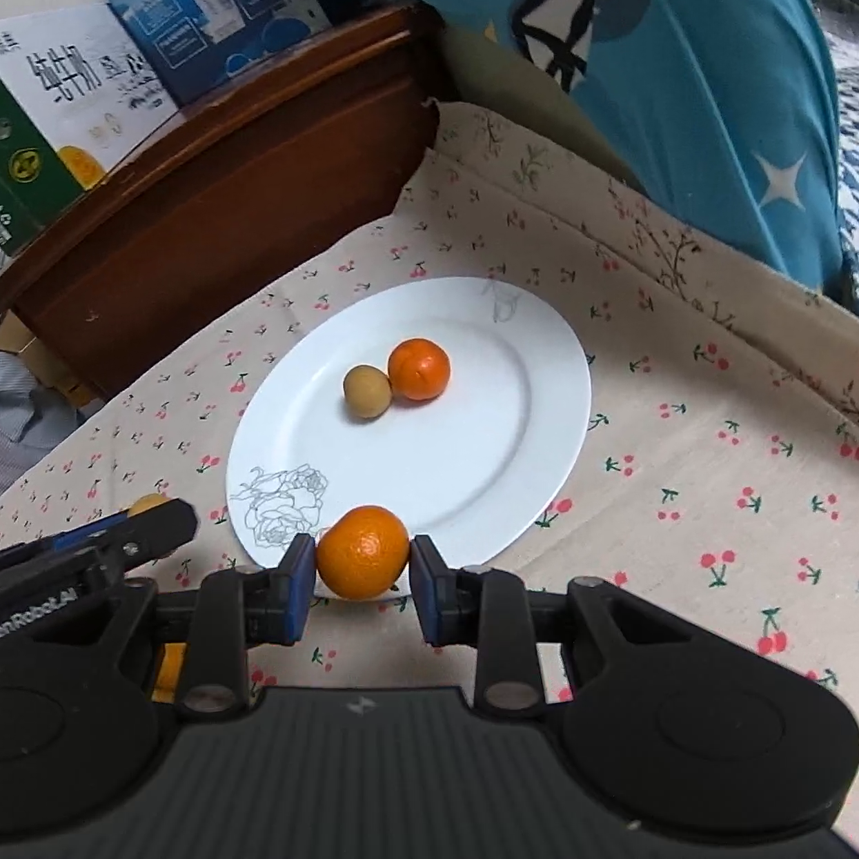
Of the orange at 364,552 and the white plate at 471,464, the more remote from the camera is the white plate.
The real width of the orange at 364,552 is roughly 2.7 cm.
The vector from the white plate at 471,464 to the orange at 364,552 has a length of 11.2 cm.
